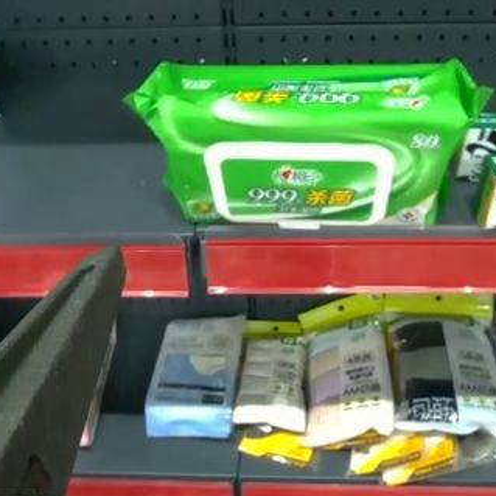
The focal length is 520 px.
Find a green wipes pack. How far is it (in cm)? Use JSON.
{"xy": [308, 146], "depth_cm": 30.4}
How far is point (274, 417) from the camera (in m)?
0.69
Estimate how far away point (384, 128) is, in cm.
29.4
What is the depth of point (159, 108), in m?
0.30
